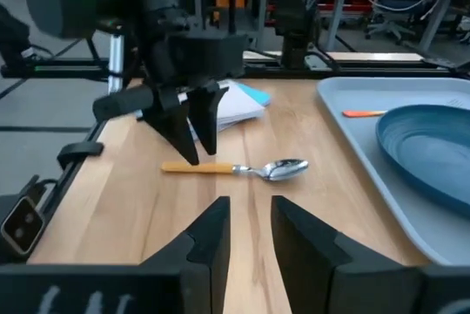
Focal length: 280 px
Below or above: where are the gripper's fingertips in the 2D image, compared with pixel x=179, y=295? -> The gripper's fingertips appear above pixel x=179, y=295 in the 2D image.
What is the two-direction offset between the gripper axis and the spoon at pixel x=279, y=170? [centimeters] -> Move 6.1 centimeters to the right and 8.1 centimeters down.
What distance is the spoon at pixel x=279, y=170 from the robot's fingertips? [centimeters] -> The spoon at pixel x=279, y=170 is 25.0 centimeters away.
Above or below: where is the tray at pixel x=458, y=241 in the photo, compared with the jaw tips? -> The tray at pixel x=458, y=241 appears below the jaw tips in the photo.
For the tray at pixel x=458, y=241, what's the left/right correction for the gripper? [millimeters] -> Something like 232 millimeters to the right.
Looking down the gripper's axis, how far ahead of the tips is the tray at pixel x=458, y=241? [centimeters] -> 14.5 centimeters more.
